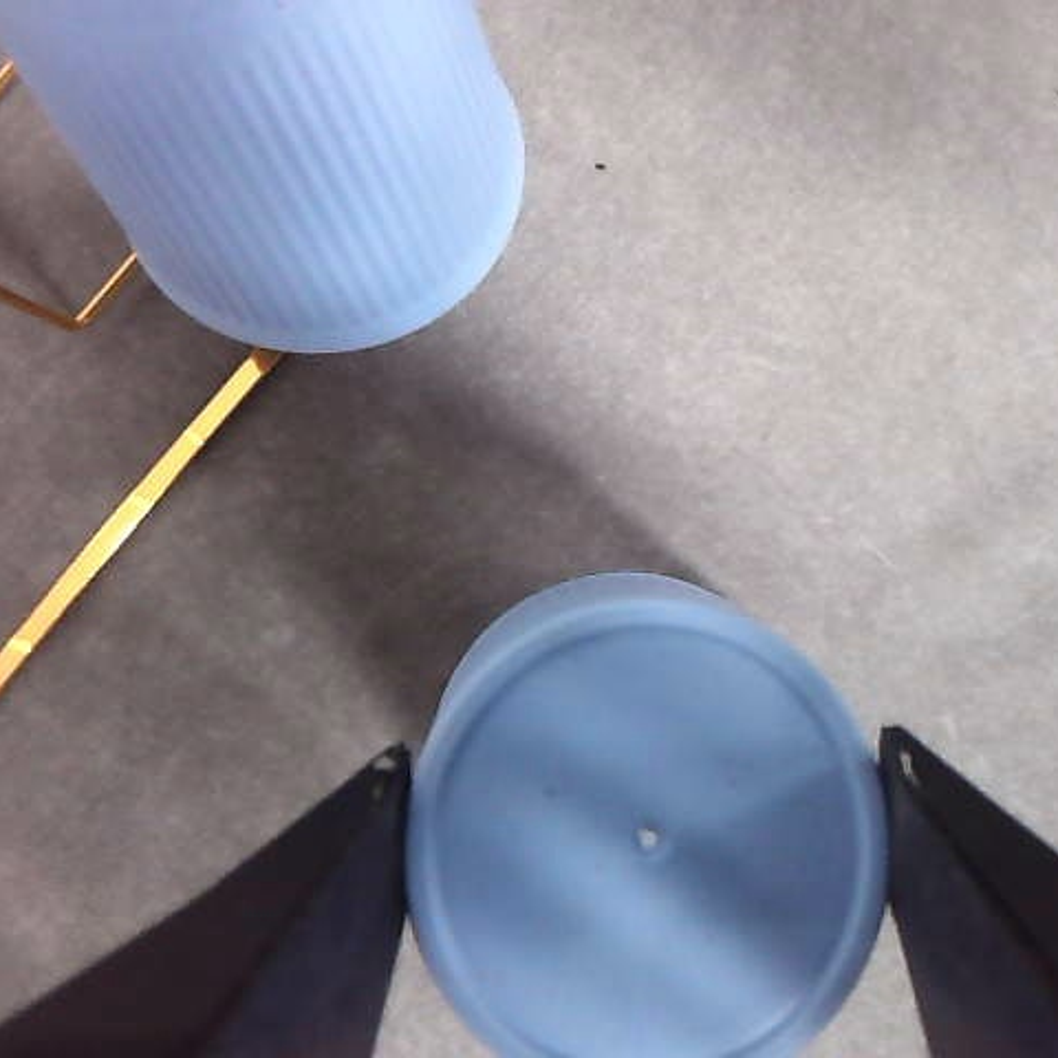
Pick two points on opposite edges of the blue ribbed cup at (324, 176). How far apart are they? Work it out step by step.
Physical span ≈ 7.9 cm
Edges: (89, 176), (521, 176)
Span in the image = 521 - 89 = 432 px
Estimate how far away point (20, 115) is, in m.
0.252
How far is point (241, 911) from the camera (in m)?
0.085
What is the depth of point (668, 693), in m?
0.115
